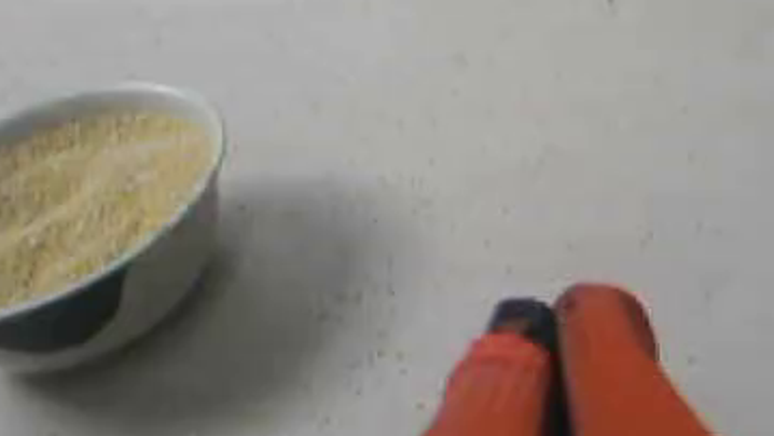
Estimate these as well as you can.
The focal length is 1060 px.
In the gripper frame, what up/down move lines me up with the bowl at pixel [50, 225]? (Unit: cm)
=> You'd move 10.6 cm down.
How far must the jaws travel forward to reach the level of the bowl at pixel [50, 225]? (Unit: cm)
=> Something like 24.3 cm.
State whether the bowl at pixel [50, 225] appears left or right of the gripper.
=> Left, I think.
